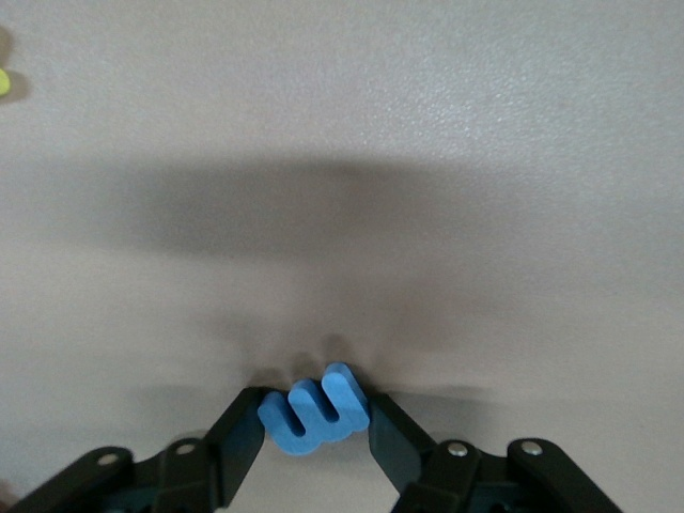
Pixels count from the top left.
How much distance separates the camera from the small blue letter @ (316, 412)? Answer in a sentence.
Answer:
The small blue letter @ (316, 412) has a depth from the camera of 14.1 cm.
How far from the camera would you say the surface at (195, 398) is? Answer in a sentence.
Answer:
The surface at (195, 398) is at a depth of 15.3 cm.
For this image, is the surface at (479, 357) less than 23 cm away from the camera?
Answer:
Yes.
